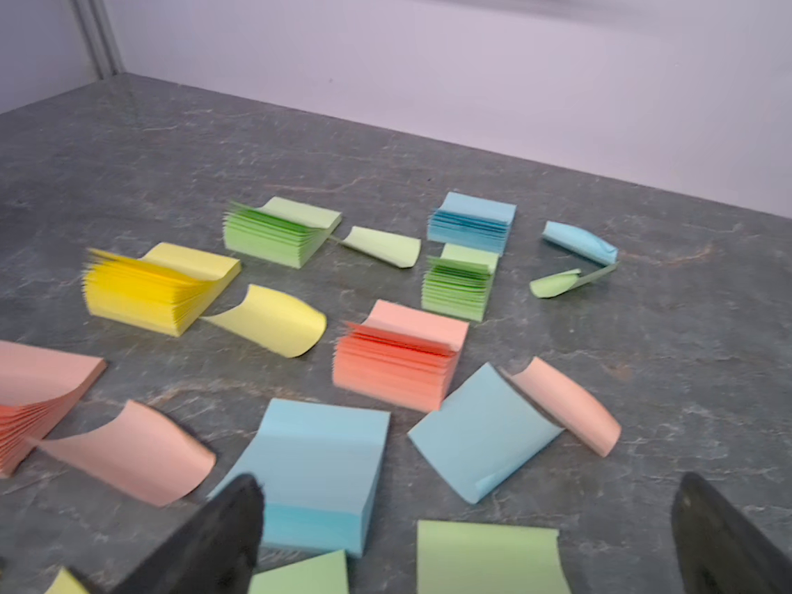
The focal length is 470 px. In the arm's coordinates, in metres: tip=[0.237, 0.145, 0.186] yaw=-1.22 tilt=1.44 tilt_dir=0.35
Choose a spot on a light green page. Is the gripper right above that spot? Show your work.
Light green page: at (497, 581)
Going straight down, the gripper lands: below the image
Error right in the image ≈ 0.025 m
Error up in the image ≈ 0.057 m
Image right, in the arm's axes = (cos(yaw), sin(yaw)) = (cos(-1.22), sin(-1.22)) = (0.344, -0.939)
Image up, in the arm's axes = (-sin(yaw), cos(yaw)) = (0.939, 0.344)
Move = error right * image right + error up * image up = 0.025 * (0.344, -0.939) + 0.057 * (0.939, 0.344) = (0.062, -0.004) m
Target = tip + move = (0.237, 0.145) + (0.062, -0.004) = (0.299, 0.141) m
Length of the move = sqrt(0.062^2 + (-0.004)^2) = 0.062 m
Lined up (within 0.02 m)? 0.062 >= 0.02, so no
